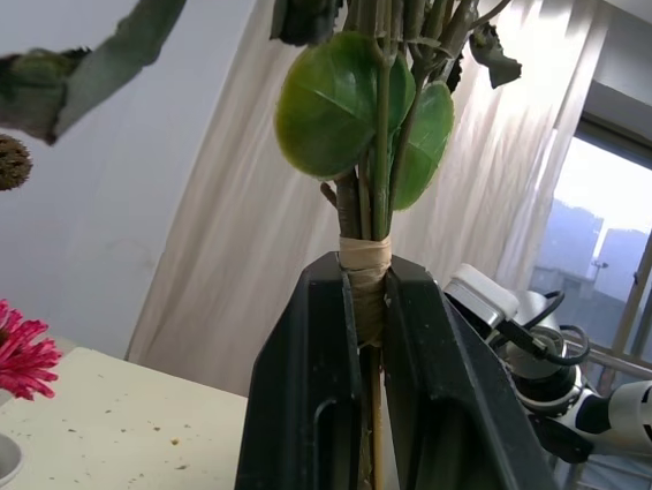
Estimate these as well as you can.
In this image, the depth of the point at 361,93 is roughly 7.9 centimetres.
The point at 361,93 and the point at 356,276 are 3.4 centimetres apart.
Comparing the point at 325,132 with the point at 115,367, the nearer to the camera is the point at 325,132.
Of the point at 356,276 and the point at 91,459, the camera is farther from the point at 91,459.
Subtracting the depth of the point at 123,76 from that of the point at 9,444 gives 13.4 centimetres.
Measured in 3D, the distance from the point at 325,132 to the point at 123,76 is 4.3 centimetres.
